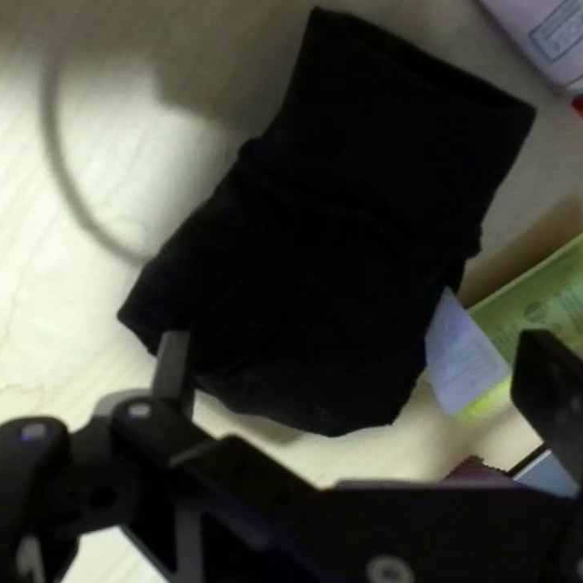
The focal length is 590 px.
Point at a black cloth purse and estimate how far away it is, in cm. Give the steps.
Position in the image: (331, 244)
Opposite edges: (235, 410), (416, 49)
Span in the image = sqrt((416 - 235)**2 + (410 - 49)**2) = 404 px
Physical span ~ 12.9 cm
Depth = focal length * physical span / span in the image = 590 * 12.9 / 404 = 18.8 cm
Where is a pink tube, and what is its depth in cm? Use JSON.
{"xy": [559, 41], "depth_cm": 17.6}
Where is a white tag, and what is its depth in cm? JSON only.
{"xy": [462, 351], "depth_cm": 18.3}
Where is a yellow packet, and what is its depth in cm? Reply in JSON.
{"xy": [565, 300], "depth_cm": 23.6}
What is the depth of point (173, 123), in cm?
18.7
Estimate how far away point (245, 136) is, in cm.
19.4
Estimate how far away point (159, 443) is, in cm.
10.5
